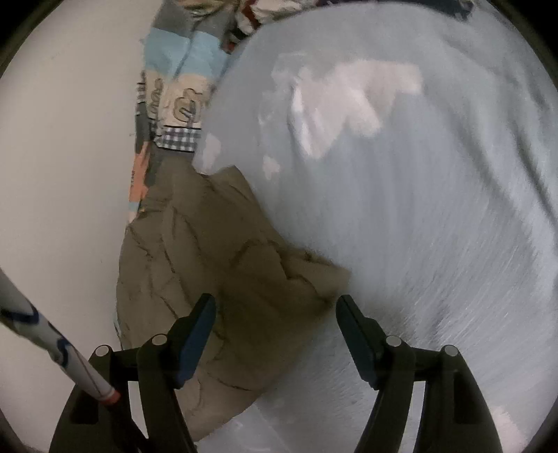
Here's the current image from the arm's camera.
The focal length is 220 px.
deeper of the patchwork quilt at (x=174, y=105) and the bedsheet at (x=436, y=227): The patchwork quilt.
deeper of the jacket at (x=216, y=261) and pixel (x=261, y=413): Pixel (x=261, y=413).
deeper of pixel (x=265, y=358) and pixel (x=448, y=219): Pixel (x=265, y=358).
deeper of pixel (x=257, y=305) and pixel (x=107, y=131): Pixel (x=107, y=131).
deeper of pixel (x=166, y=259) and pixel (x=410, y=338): Pixel (x=166, y=259).
